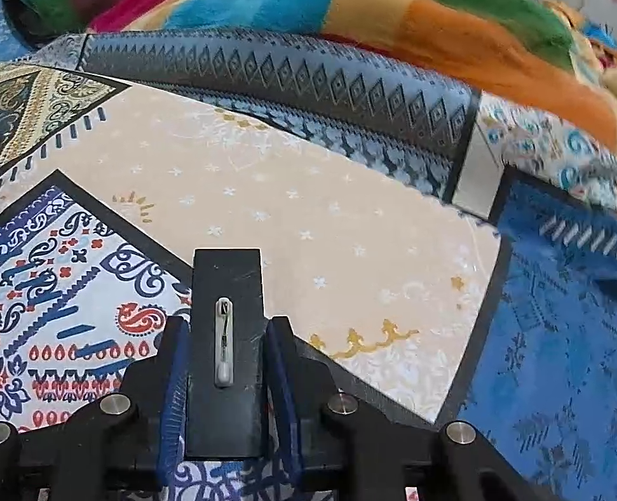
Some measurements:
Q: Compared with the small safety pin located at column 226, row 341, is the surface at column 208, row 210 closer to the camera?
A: No
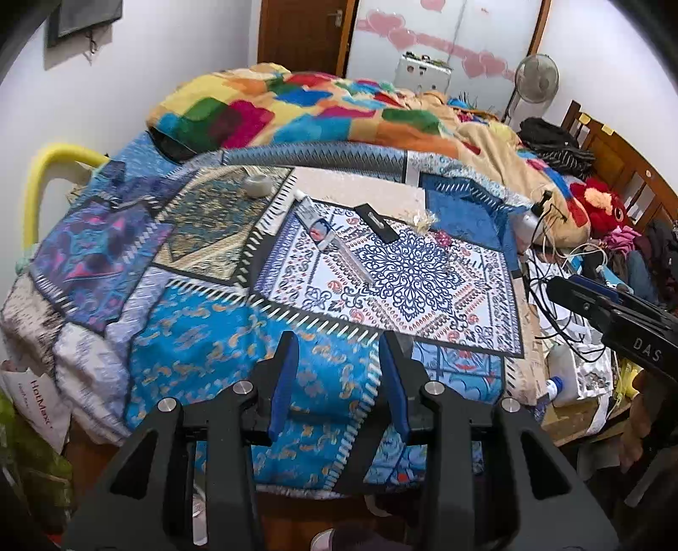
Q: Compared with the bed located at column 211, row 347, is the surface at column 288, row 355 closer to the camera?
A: Yes
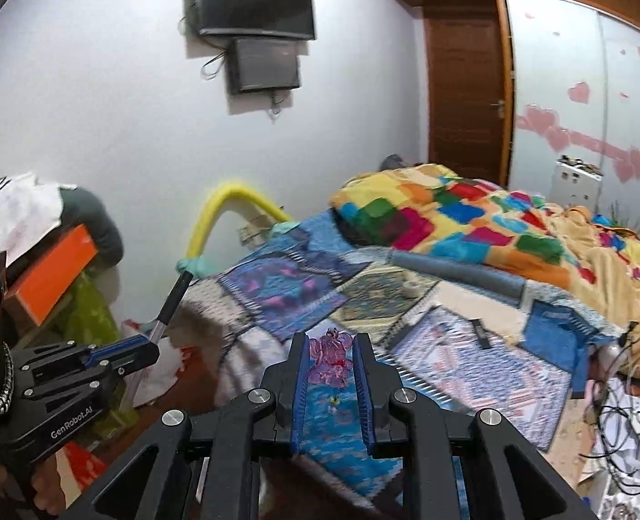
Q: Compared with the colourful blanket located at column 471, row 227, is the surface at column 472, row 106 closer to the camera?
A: No
